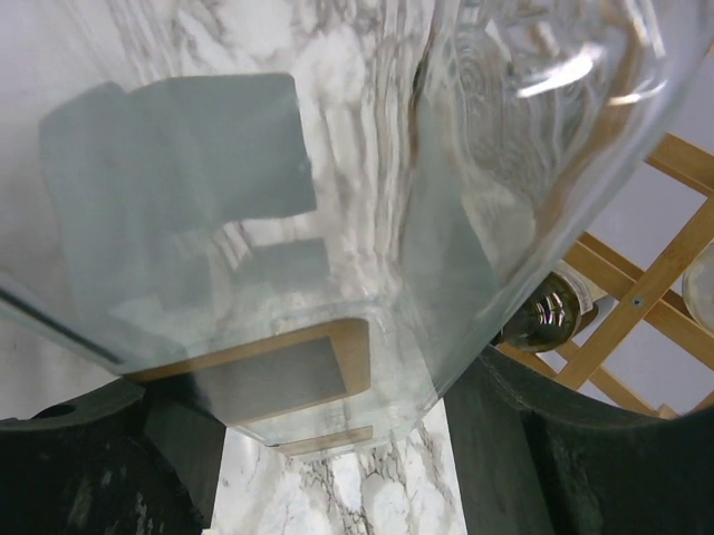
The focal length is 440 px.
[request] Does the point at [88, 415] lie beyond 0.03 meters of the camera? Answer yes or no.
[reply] Yes.
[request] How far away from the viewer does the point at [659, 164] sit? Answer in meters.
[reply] The camera is 0.337 meters from the point at [659, 164].
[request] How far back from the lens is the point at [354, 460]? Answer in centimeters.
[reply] Looks like 30.1 centimeters.
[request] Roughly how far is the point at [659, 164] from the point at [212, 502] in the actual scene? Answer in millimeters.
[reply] My estimate is 381 millimeters.
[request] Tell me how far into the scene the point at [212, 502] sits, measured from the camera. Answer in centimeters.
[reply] It's 11.0 centimeters away.
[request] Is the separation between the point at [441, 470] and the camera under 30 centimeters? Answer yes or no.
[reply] No.
